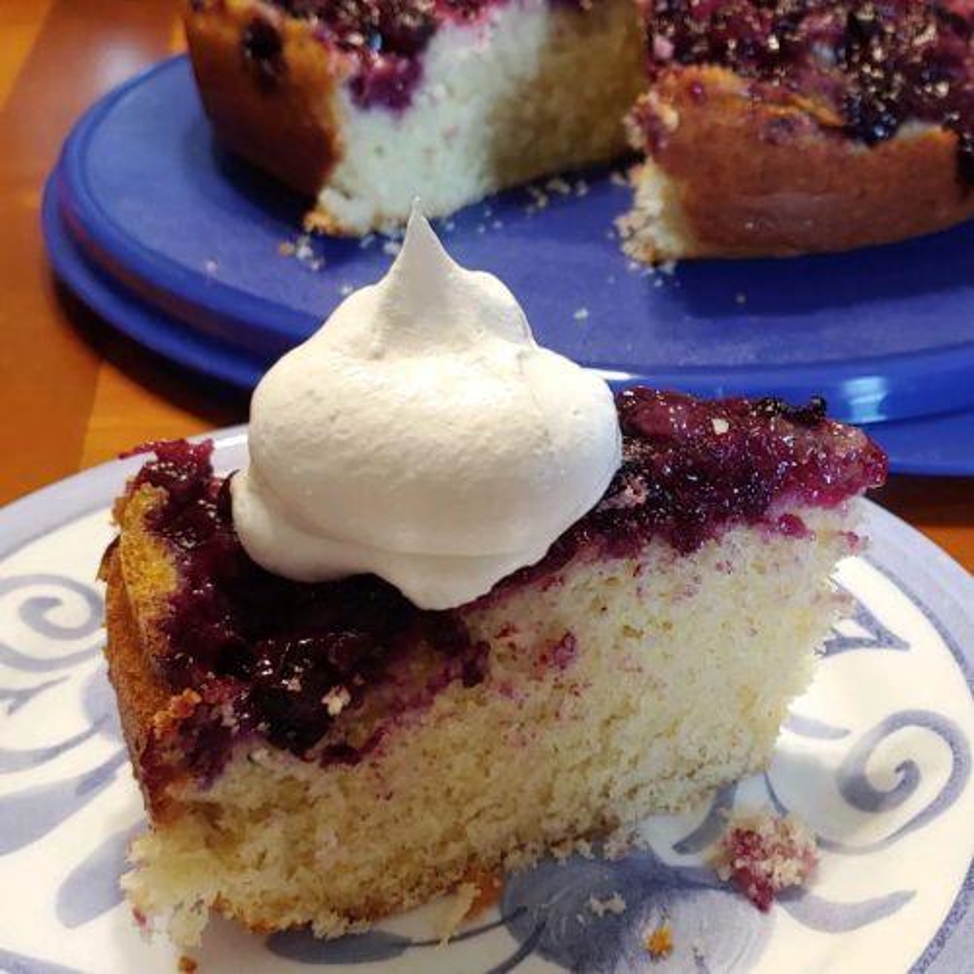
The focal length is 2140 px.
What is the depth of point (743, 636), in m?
0.325
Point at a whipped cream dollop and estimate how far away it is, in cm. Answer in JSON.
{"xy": [423, 439], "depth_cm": 28.5}
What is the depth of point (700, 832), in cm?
31.9
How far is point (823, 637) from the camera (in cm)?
33.2
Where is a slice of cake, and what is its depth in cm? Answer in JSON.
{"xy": [454, 608], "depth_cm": 29.6}
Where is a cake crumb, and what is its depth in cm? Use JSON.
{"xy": [764, 856], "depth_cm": 30.7}
